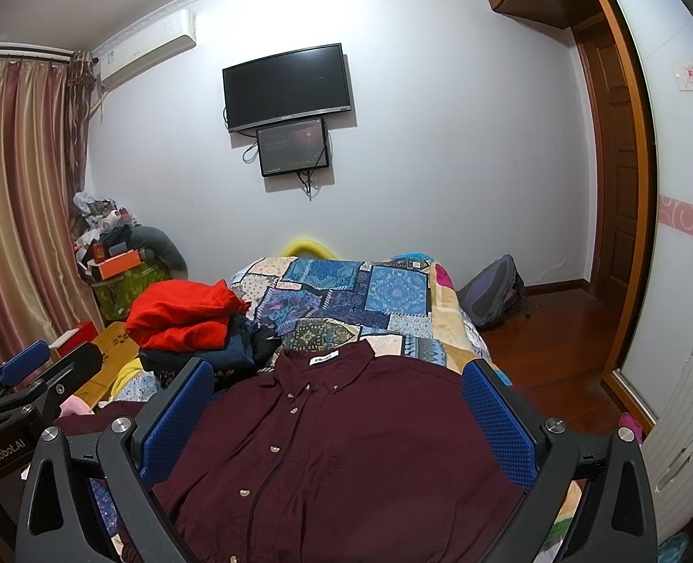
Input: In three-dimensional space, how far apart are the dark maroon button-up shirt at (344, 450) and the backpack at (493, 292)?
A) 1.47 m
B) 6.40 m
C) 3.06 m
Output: A
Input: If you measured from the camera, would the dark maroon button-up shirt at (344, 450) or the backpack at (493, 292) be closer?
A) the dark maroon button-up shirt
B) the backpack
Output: A
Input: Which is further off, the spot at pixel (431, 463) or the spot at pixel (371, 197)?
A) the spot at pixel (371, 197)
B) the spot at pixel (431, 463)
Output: A
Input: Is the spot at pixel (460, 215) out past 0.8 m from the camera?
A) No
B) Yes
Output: B
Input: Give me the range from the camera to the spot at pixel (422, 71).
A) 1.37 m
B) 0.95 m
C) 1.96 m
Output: A
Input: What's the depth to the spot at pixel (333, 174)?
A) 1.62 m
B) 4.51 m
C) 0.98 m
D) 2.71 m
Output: A
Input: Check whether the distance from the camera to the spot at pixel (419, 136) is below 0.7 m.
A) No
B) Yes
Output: A
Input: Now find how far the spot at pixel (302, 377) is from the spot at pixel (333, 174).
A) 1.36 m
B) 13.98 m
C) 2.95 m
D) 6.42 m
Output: A
